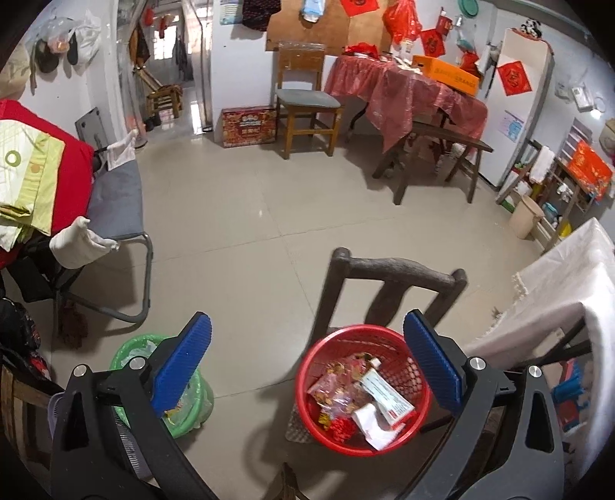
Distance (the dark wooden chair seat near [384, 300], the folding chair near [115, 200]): 79 cm
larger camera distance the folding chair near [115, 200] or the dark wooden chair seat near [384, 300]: the folding chair
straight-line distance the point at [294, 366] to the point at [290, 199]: 85 cm
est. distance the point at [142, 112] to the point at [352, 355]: 298 cm
